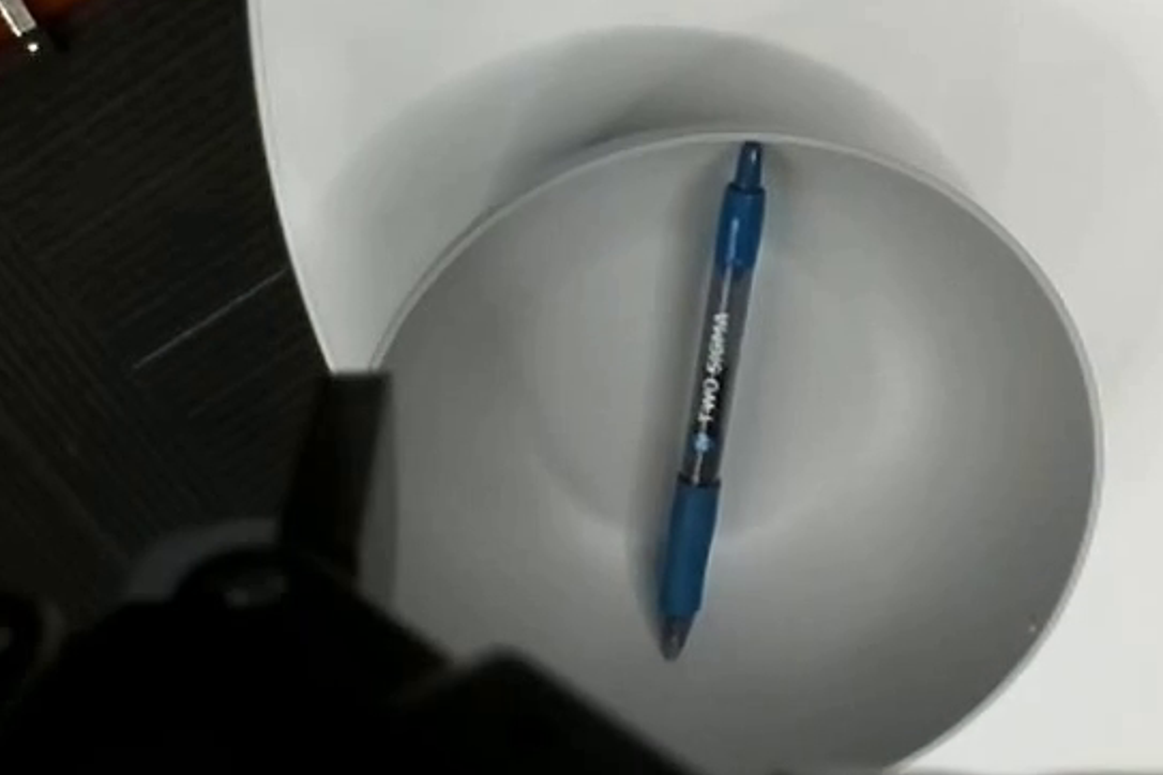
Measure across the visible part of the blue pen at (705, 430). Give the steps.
Real size: about 13.8 cm
Endpoints: (668, 658), (754, 142)
Size in pixels = sqrt((754 - 668)^2 + (658 - 142)^2) = 523 px
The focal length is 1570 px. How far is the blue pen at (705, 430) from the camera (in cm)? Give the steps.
Distance from the camera = focal length * real size / size in pixels = 1570 * 13.8 / 523 = 41.4 cm
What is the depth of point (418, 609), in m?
0.36
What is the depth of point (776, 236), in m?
0.40
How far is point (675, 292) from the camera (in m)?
0.40
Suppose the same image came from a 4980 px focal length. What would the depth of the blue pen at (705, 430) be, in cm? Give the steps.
Distance from the camera = focal length * real size / size in pixels = 4980 * 13.8 / 523 = 131.4 cm
